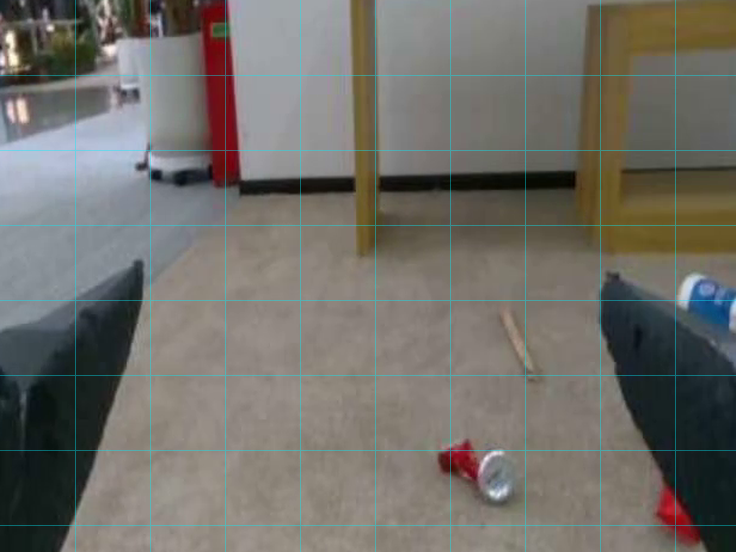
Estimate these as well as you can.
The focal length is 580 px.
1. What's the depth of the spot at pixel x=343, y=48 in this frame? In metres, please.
2.21
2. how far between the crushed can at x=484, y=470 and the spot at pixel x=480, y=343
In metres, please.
0.43
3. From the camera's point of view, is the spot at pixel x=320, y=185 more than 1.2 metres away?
Yes
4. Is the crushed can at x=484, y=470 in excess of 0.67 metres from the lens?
Yes
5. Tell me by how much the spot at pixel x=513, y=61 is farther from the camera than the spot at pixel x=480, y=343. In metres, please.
0.93
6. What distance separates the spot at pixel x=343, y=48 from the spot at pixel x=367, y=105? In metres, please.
0.62
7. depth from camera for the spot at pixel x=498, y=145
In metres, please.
2.25
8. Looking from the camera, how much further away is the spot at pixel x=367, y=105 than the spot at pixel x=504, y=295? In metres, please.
0.22
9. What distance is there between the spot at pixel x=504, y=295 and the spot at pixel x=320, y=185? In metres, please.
1.07
